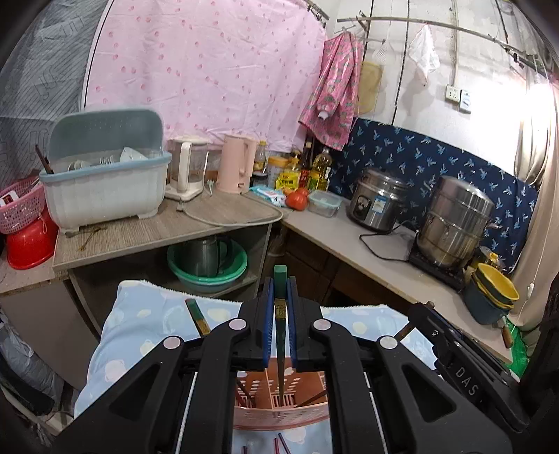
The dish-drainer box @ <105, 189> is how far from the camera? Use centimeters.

40.7

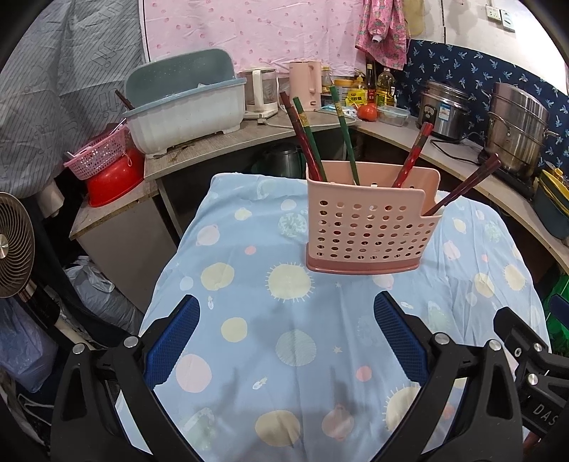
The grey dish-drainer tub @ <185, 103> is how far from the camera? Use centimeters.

50.9

